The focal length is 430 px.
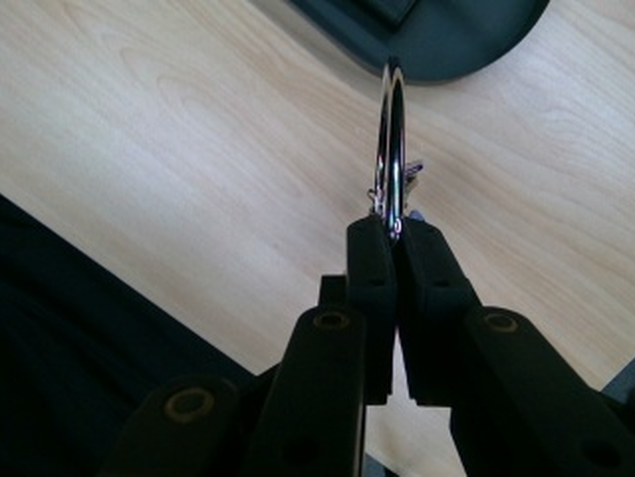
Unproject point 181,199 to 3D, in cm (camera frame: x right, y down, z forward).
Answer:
(-9.7, -2.8, 31.8)

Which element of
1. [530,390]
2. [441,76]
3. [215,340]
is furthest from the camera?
[215,340]

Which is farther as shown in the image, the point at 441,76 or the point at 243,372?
the point at 243,372

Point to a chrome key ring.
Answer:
(391, 140)

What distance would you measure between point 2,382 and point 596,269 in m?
0.472

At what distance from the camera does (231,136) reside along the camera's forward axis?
30.4cm

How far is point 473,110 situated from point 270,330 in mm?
217

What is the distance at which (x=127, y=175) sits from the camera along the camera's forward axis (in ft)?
1.044

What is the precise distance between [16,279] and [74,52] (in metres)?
0.175

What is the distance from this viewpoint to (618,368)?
1.028 ft

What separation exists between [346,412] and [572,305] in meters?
0.315

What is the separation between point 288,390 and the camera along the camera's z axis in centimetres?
5.9

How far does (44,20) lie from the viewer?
0.987 ft

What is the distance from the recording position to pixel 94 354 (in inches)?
13.98

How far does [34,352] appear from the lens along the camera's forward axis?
14.16 inches

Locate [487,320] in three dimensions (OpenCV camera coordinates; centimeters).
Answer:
(3.0, 1.4, 7.3)

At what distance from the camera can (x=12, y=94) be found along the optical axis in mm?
315
